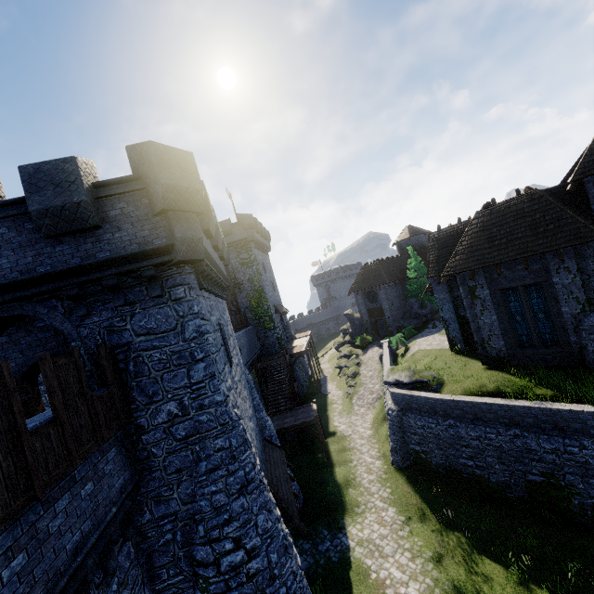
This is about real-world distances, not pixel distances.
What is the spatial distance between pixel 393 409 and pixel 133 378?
590 inches

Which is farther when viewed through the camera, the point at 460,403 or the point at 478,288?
the point at 478,288

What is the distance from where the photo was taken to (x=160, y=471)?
27.5 feet

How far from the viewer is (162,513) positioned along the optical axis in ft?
27.3

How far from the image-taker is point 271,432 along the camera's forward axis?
1758cm

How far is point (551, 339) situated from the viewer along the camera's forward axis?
15.3 m

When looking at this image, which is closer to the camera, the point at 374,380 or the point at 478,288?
the point at 478,288

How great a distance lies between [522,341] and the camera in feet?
53.5

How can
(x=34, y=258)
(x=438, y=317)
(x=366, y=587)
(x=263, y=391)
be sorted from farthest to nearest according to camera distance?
(x=438, y=317) → (x=263, y=391) → (x=366, y=587) → (x=34, y=258)

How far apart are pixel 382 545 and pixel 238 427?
1042 cm

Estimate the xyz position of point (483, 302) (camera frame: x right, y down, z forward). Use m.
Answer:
(10.70, 0.29, 17.08)

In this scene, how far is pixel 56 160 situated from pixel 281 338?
31.5 meters

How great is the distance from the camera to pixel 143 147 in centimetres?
802

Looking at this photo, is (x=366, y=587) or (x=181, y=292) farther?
(x=366, y=587)

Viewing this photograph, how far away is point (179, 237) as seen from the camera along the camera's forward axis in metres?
8.27

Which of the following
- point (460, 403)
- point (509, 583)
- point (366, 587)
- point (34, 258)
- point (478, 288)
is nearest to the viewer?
point (34, 258)

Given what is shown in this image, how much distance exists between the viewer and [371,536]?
14211 mm

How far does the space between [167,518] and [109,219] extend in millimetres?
8468

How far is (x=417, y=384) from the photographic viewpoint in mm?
18062

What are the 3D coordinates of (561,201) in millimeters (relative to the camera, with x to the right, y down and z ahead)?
(14317, -5140, 16047)

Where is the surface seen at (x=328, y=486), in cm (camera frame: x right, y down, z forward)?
(189, 1153, 1805)

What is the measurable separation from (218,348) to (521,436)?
1327cm

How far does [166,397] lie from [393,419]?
46.3ft
